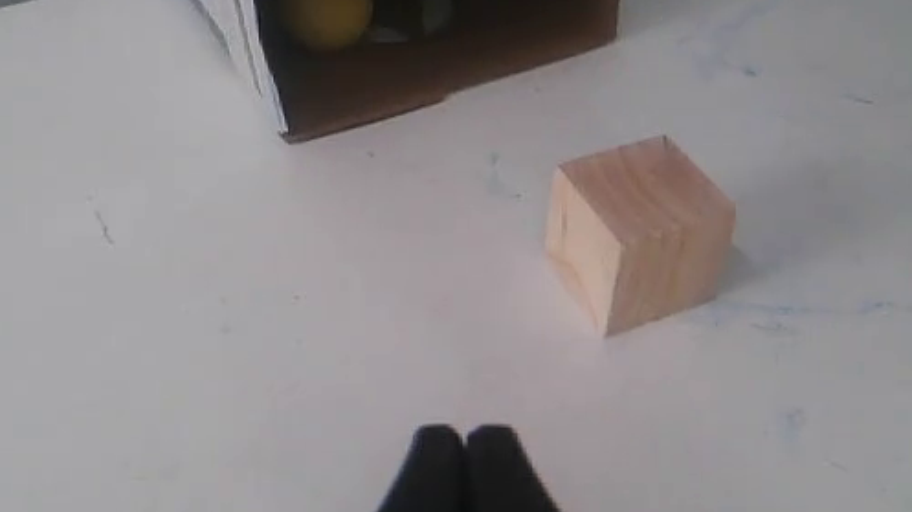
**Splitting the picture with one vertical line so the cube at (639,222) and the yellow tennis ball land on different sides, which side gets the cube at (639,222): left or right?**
right

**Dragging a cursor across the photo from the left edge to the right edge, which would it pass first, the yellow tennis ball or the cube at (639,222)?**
the yellow tennis ball

